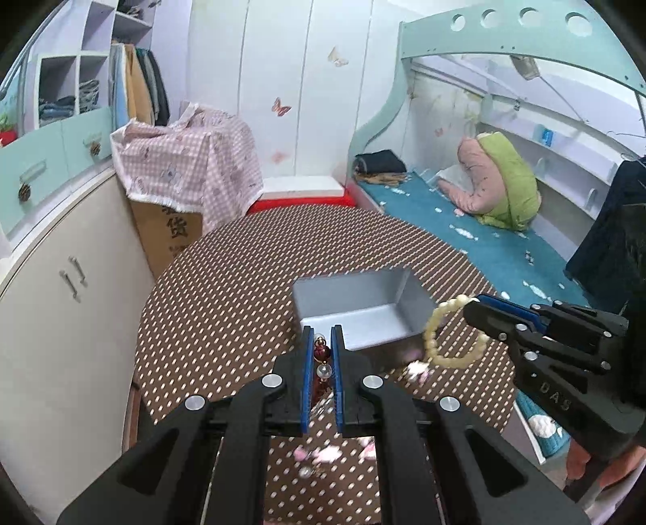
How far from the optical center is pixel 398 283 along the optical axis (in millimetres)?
310

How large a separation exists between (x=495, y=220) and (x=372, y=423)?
1644 mm

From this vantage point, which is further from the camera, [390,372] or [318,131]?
[318,131]

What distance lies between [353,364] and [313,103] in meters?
1.744

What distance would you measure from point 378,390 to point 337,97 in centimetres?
179.2

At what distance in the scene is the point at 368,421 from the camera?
0.066m

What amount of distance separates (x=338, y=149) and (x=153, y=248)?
1.368m

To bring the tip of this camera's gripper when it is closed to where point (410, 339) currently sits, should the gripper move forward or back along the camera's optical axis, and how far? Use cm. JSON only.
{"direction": "forward", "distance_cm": 9.3}

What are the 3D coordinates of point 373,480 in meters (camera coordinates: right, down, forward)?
(0.044, 0.190, 0.164)

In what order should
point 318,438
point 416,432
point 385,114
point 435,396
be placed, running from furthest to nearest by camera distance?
point 385,114 > point 435,396 > point 318,438 > point 416,432

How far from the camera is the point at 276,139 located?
1510 mm

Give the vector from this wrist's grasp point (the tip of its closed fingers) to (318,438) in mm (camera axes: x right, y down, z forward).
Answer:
(-6, 123, 67)

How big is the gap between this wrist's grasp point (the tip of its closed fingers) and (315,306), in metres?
0.169

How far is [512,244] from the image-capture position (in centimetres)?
114.4

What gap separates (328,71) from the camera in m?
1.259

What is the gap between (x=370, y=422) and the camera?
6.6 centimetres

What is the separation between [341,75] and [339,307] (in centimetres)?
166.3

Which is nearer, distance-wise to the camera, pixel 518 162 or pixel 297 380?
pixel 297 380

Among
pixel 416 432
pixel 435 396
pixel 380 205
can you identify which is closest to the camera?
pixel 416 432

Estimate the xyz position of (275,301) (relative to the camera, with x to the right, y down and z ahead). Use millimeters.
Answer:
(-66, 41, 332)

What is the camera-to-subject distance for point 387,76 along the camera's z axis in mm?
1325

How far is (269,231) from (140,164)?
78.8 cm

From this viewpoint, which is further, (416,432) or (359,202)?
(359,202)

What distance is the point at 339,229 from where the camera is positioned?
1.611 ft

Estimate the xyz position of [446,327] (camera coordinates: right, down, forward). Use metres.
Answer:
(0.170, 0.079, 0.313)

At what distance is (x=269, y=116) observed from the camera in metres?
1.396

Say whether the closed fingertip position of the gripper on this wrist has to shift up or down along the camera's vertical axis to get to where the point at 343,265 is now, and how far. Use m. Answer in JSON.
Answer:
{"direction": "up", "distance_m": 0.043}
